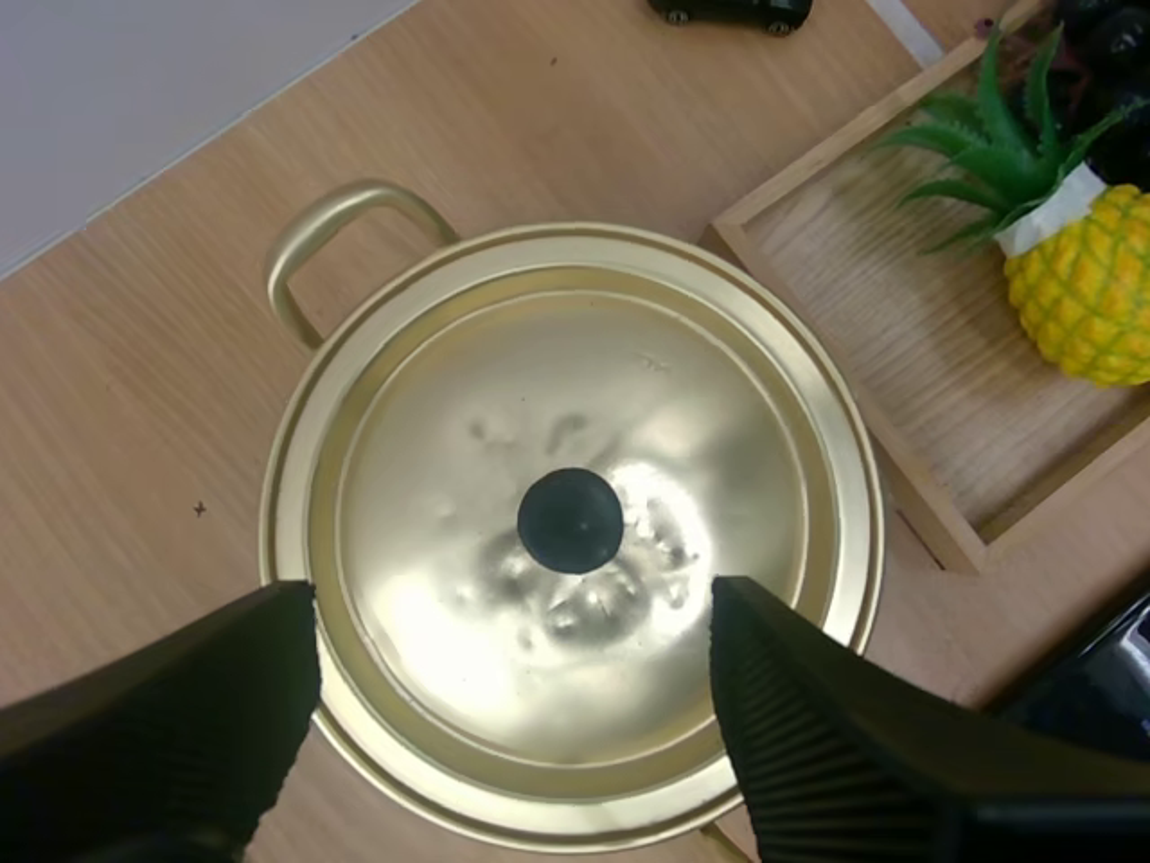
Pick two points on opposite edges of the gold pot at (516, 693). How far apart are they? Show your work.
Physical span ≈ 17.2 cm
Edge pixels: (265, 511), (883, 528)
Span in pixels = √((883 - 265)² + (528 - 511)²) = 618 px
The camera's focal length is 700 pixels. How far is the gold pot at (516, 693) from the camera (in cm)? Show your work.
Distance = focal length × physical span / span in pixels = 700 × 17.2 / 618 = 19.5 cm
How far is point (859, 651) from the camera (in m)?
0.192
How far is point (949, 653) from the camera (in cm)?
26.9
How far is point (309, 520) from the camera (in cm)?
19.5
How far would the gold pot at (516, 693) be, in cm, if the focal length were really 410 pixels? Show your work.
Distance = focal length × physical span / span in pixels = 410 × 17.2 / 618 = 11.4 cm
